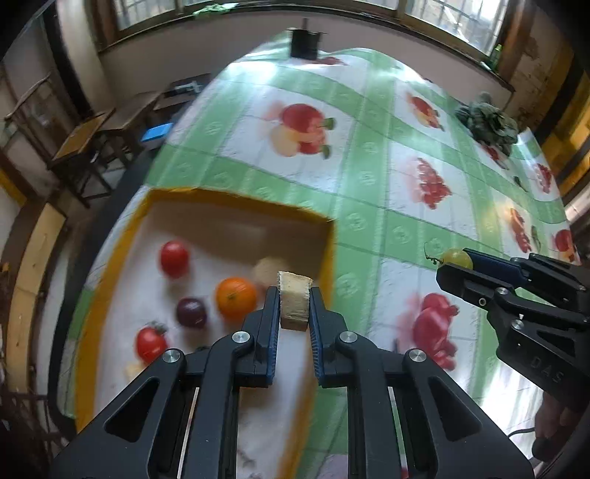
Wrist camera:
Could you figure out which of the red tomato at pixel (174, 258) and the grape at pixel (457, 258) is farther away? Tell me briefly.
Answer: The red tomato is further away.
Could you figure out which of the yellow-rimmed box at pixel (177, 195) and the dark plum at pixel (191, 313) is farther away? Tell me briefly.
Answer: The yellow-rimmed box is further away.
Is the breadth of the pale fruit wedge at pixel (294, 303) smaller than 2.5cm?
Answer: yes
